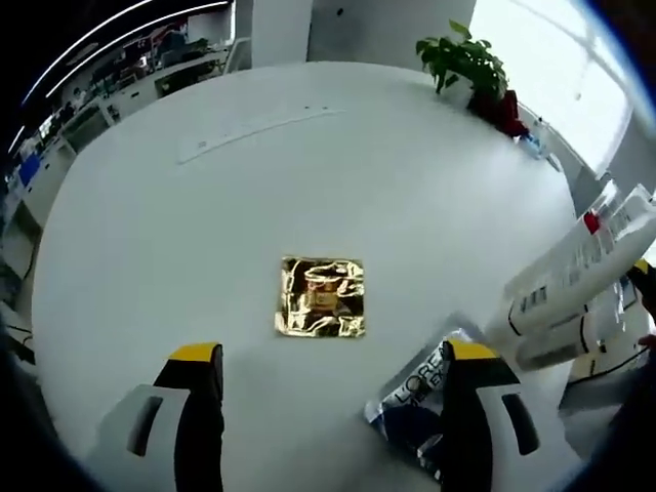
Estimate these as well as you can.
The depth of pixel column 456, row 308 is 16.1 centimeters.
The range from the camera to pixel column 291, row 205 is 20.5 centimeters.
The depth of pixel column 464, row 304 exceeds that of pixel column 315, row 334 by 2.2 centimeters.
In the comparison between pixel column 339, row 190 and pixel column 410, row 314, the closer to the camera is pixel column 410, row 314.
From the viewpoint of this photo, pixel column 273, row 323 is 14.3 centimeters away.
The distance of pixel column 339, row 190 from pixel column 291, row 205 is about 5.4 centimeters.
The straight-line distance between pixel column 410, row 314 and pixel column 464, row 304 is 5.8 centimeters.
